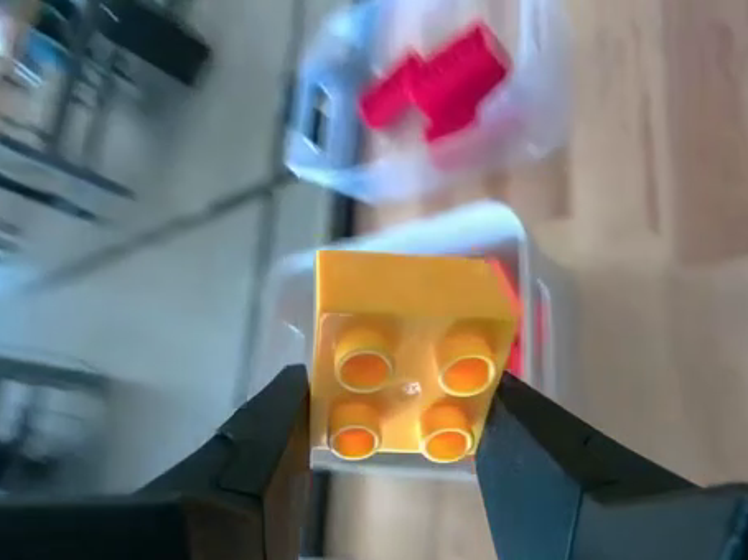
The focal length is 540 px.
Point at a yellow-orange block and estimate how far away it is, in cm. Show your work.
Pixel: (409, 378)
Opposite edges: (311, 358), (505, 369)
Apparent size = √((505 − 311)² + (369 − 358)²) = 194 px
Physical size ≈ 3.2 cm
Distance = focal length × physical size / apparent size = 540 × 3.2 / 194 = 8.9 cm
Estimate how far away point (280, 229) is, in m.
2.221
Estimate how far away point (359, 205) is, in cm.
47.0
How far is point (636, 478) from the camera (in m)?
0.064
